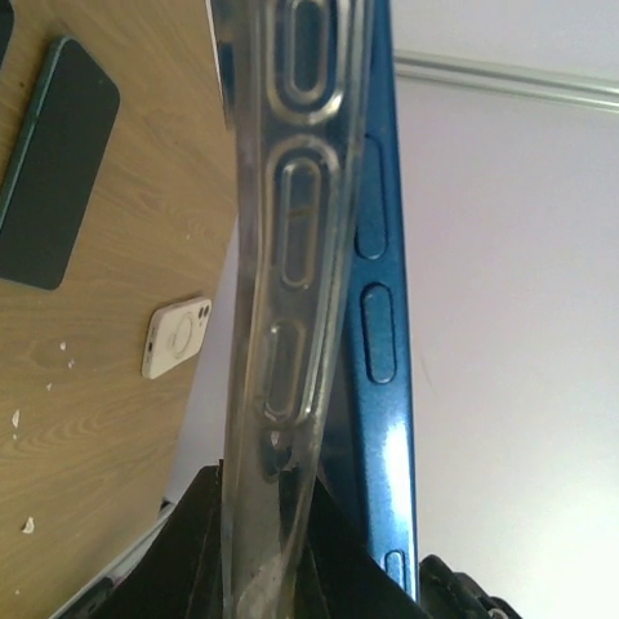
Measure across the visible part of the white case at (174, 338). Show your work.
Physical span ~ 8.2 cm
Opposite edges: (166, 372), (184, 302)
Apparent span = sqrt((184 - 166)**2 + (372 - 302)**2) = 72 px
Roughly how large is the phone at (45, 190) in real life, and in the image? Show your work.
Physical span ~ 14.5 cm
Opposite edges: (16, 281), (90, 55)
Apparent span = sqrt((90 - 16)**2 + (281 - 55)**2) = 238 px
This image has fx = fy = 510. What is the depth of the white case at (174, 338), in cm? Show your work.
Depth = focal length * physical span / apparent span = 510 * 8.2 / 72 = 58.1 cm
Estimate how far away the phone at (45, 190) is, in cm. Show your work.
Depth = focal length * physical span / apparent span = 510 * 14.5 / 238 = 31.1 cm
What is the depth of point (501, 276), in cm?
69.8
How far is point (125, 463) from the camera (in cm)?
55.9
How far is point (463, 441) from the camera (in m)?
0.70
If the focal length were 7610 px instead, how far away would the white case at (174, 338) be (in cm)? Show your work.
Depth = focal length * physical span / apparent span = 7610 * 8.2 / 72 = 866.7 cm
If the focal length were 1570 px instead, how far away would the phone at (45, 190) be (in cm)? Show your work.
Depth = focal length * physical span / apparent span = 1570 * 14.5 / 238 = 95.7 cm
